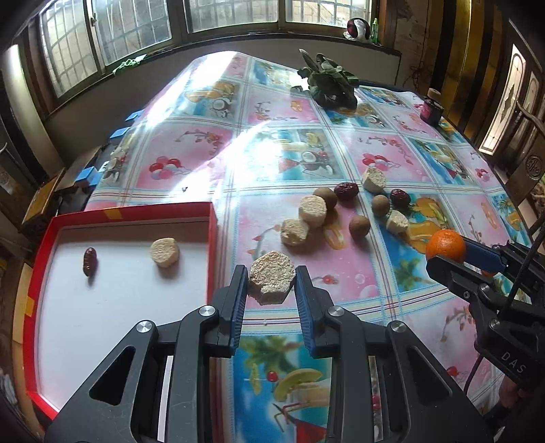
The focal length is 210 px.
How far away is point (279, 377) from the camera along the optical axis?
12.8 centimetres

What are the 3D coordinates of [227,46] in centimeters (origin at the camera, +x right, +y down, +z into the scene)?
(-23.5, -97.6, 84.4)

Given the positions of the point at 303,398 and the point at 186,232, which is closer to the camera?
the point at 303,398

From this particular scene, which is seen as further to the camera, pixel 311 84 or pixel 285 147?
pixel 311 84

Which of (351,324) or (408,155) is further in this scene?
(408,155)

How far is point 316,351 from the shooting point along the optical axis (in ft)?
0.217

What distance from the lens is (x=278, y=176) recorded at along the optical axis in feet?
0.823

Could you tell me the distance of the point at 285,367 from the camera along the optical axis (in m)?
0.133

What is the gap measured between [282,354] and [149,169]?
27.4cm

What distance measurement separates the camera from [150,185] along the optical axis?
24.5cm

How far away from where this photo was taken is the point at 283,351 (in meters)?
0.140

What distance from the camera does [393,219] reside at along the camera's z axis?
19.0cm

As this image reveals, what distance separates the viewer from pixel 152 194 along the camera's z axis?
9.48 inches

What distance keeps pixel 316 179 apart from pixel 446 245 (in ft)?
0.548

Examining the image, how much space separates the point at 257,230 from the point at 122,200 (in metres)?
0.190

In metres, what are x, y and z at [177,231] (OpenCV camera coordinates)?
(-0.096, 0.009, 0.202)

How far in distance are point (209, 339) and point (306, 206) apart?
146 millimetres

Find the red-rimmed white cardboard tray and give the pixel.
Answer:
[51,239]
